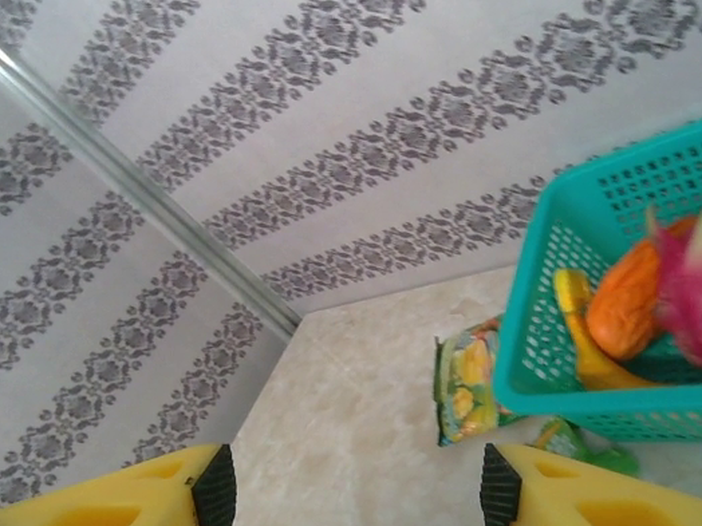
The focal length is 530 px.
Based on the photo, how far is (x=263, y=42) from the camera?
55.2 cm

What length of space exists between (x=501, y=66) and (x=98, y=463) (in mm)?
706

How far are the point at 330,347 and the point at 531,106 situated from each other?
460 mm

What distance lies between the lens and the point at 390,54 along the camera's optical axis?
0.50 metres

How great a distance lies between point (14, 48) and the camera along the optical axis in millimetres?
725

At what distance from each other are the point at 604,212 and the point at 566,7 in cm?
18.7

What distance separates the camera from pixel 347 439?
0.61 meters

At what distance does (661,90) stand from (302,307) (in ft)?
2.12

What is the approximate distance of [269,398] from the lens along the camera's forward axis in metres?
0.81

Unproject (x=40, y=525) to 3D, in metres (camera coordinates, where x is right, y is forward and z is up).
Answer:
(-0.038, 0.064, -0.032)

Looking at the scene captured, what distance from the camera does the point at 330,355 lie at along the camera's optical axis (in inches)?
30.72

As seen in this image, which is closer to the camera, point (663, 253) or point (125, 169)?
point (663, 253)

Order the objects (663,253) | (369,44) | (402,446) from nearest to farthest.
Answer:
1. (663,253)
2. (369,44)
3. (402,446)

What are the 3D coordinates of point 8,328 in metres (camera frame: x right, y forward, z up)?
(-0.445, 0.683, -0.086)

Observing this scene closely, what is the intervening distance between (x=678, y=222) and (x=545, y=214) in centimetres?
10.7

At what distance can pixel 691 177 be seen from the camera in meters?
0.44

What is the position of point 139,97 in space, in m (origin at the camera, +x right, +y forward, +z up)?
(-0.277, 0.694, 0.218)

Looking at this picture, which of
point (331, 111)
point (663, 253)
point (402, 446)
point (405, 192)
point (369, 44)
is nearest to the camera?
point (663, 253)

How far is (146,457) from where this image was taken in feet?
2.50

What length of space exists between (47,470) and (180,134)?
475 millimetres

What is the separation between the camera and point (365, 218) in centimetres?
69.0

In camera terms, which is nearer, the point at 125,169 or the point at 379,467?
the point at 379,467
